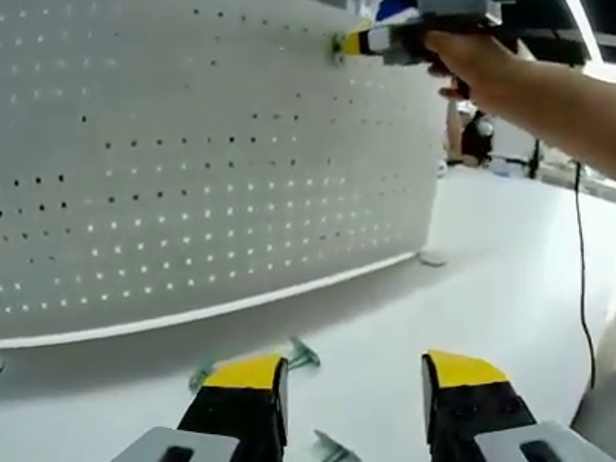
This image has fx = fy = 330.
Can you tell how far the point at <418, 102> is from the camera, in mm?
About 454 millimetres
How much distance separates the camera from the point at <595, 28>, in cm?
About 240.2 centimetres
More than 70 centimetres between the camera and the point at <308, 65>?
No
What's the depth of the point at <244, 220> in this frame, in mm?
About 368 millimetres
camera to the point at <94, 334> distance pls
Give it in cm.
About 30.3 centimetres
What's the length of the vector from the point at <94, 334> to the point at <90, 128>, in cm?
About 22.1 centimetres
